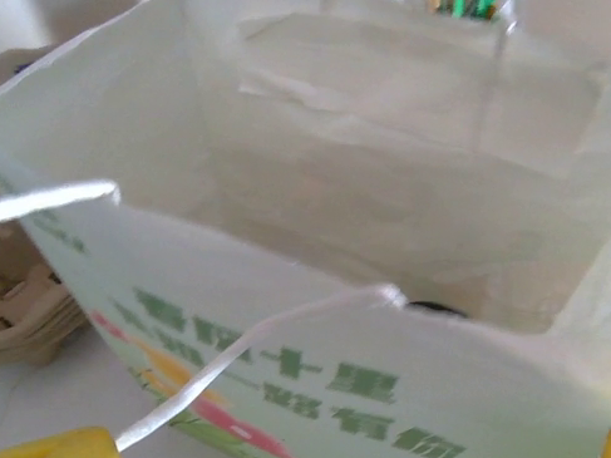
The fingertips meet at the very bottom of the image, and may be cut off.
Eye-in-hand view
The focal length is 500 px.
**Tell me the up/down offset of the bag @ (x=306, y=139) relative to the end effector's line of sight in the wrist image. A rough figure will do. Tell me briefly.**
You need 25 mm up.

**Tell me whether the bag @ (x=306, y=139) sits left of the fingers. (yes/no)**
yes

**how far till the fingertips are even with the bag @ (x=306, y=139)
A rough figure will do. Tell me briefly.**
170 mm.

